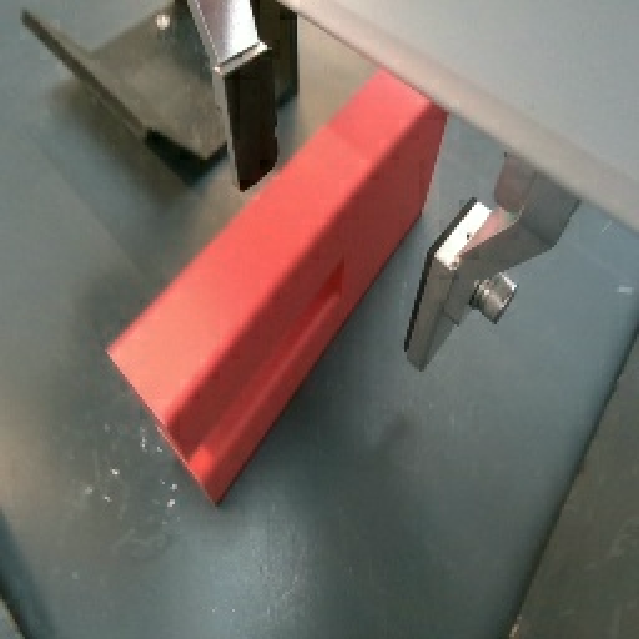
* **block pixel:** x=250, y=313
* **the point at x=612, y=423–the point at x=480, y=517 distance:** 58 millimetres
* **the point at x=388, y=555 depth from viewpoint:** 139 millimetres
